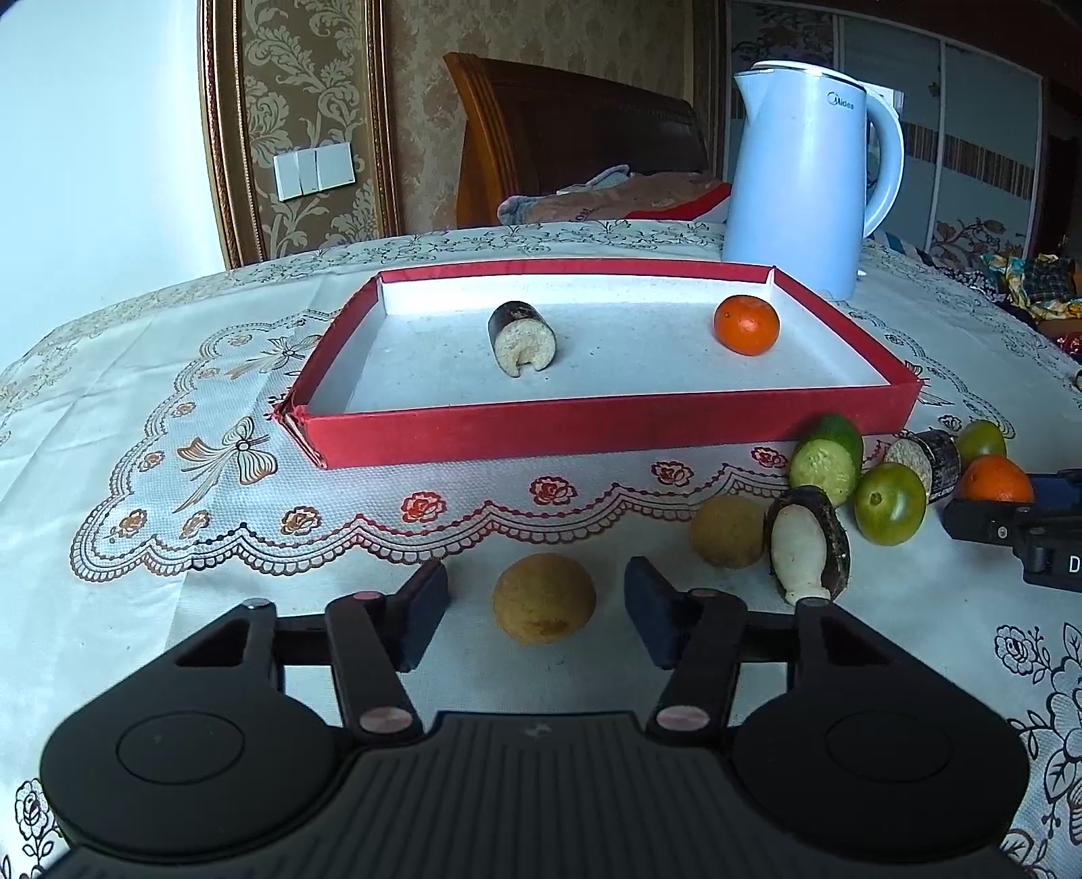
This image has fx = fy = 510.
How far does the red tray lie from the point of view of this shot? Tell me briefly.
=> The camera is 218 mm from the red tray.
Before I do anything, I need to know how wide the round tan fruit is. Tell me briefly.
=> Best guess: 32 mm.
For this image, determine the depth of the round tan fruit. Tell me briefly.
=> I'd estimate 143 mm.
How far from the red tray at (609,433) is the round tan fruit at (545,599)? Tell me briefly.
=> ~95 mm
